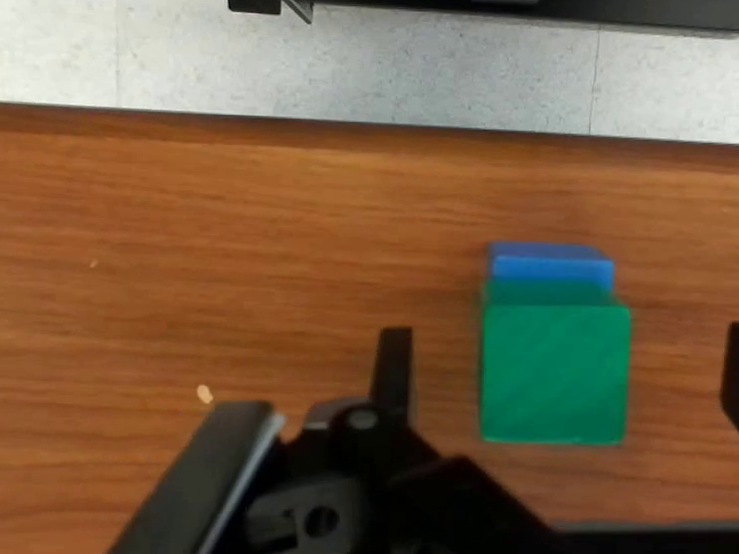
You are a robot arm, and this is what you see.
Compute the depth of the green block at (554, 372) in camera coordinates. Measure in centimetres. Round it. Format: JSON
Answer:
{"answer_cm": 14}
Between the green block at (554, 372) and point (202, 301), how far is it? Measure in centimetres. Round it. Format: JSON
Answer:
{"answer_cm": 11}
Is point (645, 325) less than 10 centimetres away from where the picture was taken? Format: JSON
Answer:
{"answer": false}
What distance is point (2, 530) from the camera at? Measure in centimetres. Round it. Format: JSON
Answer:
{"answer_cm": 24}
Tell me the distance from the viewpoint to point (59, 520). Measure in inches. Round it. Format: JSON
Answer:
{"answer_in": 9}
